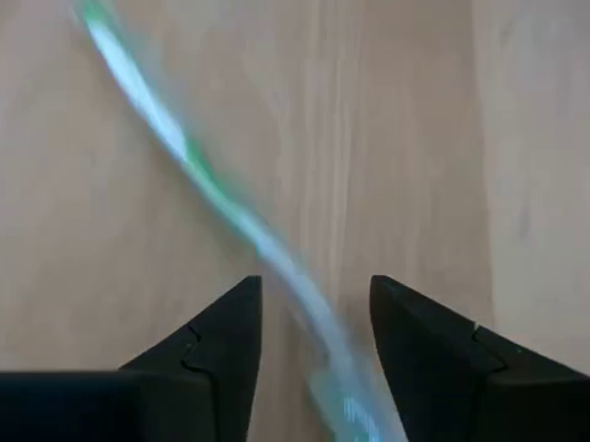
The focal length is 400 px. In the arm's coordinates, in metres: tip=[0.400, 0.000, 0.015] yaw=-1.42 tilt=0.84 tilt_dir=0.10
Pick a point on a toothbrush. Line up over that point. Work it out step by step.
Toothbrush: pixel (358, 413)
Where the gripper would land: (310, 302)
Gap right in the image: about 0.012 m
Gap up in the image: about -0.031 m
Image right, in the arm's axes = (cos(yaw), sin(yaw)) = (cos(-1.42), sin(-1.42)) = (0.150, -0.989)
Image up, in the arm's axes = (-sin(yaw), cos(yaw)) = (0.989, 0.150)
Move = gap right * image right + gap up * image up = 0.012 * (0.150, -0.989) + (-0.031) * (0.989, 0.150) = (-0.029, -0.017) m
New position = tip + move = (0.400, 0.000) + (-0.029, -0.017) = (0.371, -0.017) m
Length of the move = sqrt((-0.029)^2 + (-0.017)^2) = 0.034 m
Lined up already (within 0.02 m)? 0.034 >= 0.02, so no
